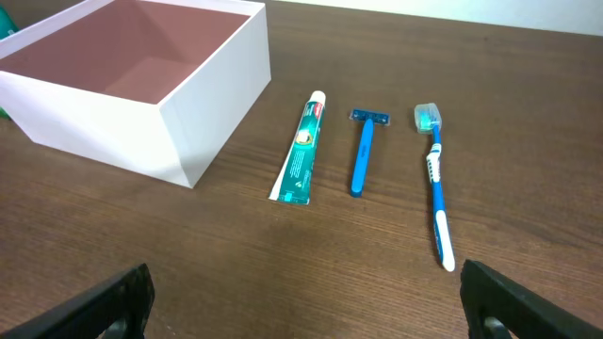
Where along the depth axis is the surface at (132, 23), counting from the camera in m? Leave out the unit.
0.390
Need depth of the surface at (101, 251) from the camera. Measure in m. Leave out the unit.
0.238
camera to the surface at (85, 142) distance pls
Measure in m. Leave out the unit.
0.281
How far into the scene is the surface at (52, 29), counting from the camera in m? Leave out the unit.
0.309
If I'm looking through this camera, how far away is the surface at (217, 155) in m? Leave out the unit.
0.307
